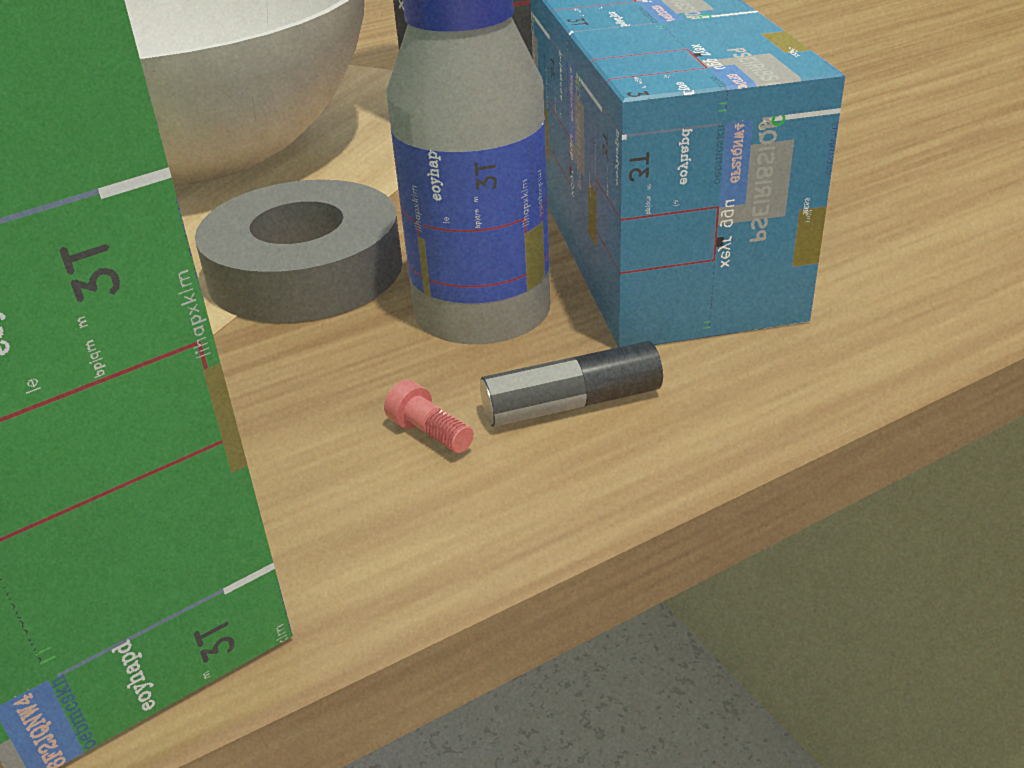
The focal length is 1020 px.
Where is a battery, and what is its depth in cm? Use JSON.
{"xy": [571, 383], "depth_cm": 27.9}
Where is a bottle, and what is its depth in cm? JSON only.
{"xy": [471, 171], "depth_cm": 28.3}
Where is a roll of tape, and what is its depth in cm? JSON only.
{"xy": [303, 268], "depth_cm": 32.2}
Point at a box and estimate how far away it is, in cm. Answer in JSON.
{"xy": [686, 161], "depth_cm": 27.8}
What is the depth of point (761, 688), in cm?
123.7
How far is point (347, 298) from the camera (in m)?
0.33
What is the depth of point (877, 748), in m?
1.07
